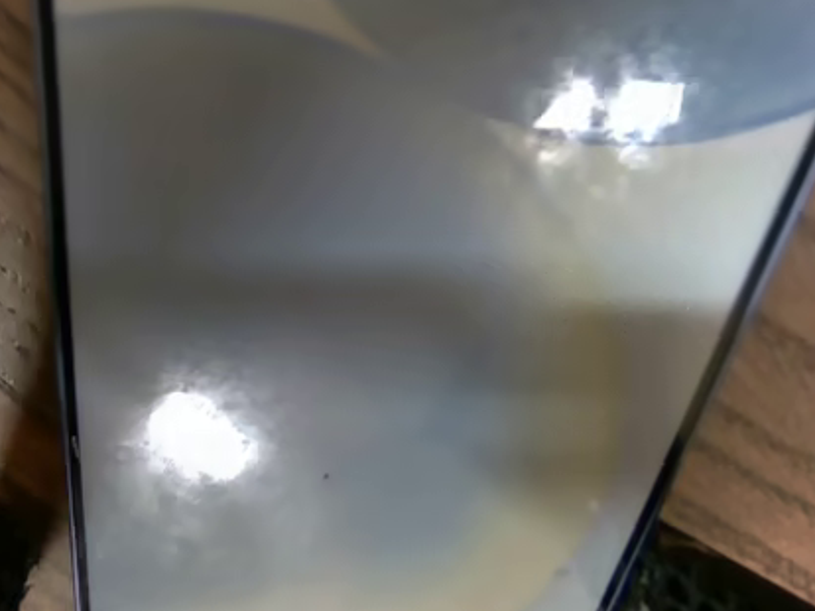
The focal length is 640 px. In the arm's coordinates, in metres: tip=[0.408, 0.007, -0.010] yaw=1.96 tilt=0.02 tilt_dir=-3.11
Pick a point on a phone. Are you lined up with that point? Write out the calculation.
Phone: pixel (432, 174)
Going straight down, the gripper lands at: (316, 540)
Error right in the image ≈ 0.012 m
Error up in the image ≈ 0.055 m
Image right, in the arm's axes = (cos(yaw), sin(yaw)) = (cos(1.96), sin(1.96)) = (-0.379, 0.925)
Image up, in the arm's axes = (-sin(yaw), cos(yaw)) = (-0.925, -0.379)
Move = error right × image right + error up × image up = 0.012 × (-0.379, 0.925) + 0.055 × (-0.925, -0.379) = (-0.055, -0.010) m
New position = tip + move = (0.408, 0.007) + (-0.055, -0.010) = (0.353, -0.003) m
Distance to move = √((-0.055)² + (-0.010)²) = 0.056 m
Lined up (within 0.02 m)? 0.056 ≥ 0.02, so no
